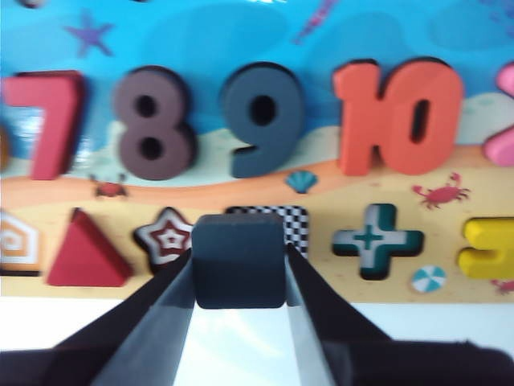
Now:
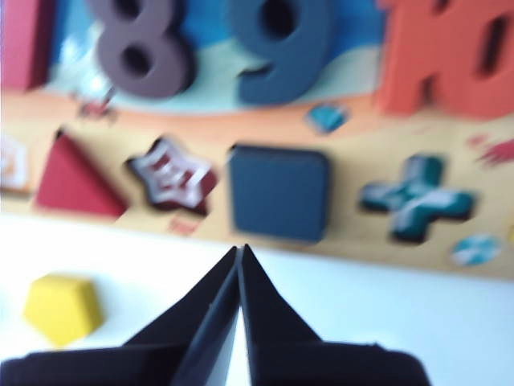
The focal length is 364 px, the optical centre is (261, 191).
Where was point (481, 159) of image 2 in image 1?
[421, 204]
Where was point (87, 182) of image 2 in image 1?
[99, 251]
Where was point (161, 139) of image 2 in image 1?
[166, 209]
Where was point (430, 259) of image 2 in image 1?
[396, 289]
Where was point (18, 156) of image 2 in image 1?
[31, 235]
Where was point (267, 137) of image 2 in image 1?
[255, 199]
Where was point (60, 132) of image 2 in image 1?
[77, 211]
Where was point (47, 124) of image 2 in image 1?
[64, 204]
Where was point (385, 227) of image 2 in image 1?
[356, 265]
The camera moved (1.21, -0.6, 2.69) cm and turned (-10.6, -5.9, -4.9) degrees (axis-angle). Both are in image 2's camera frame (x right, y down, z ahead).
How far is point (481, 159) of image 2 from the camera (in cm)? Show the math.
Match in image 1: (421, 204)
Lens distortion: small
With the camera's turn undone = (421, 204) rotated by (10.6, 5.9, 4.9) degrees = (471, 151)
Parallax in x = 471 - 481 = -10 px
Pixels from centre = 471 - 261 = 210 px
Depth = (focal length * move right - pixels from centre * move ahead) / parallax = (364 * 1.21 - 210 * 2.69) / (-10) = (440.44 - 564.9) / (-10) = -124.46 / (-10) = 12.4 cm
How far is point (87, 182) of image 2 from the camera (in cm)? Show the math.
Match in image 1: (99, 251)
Lens distortion: small
With the camera's turn undone = (99, 251) rotated by (10.6, 5.9, 4.9) degrees = (142, 170)
Parallax in x = 142 - 87 = 55 px
Pixels from centre = 142 - 261 = -119 px
Depth = (focal length * move right - pixels from centre * move ahead) / parallax = (364 * 1.21 - (-119) * 2.69) / 55 = (440.44 - (-320.11)) / 55 = 760.55 / 55 = 13.8 cm
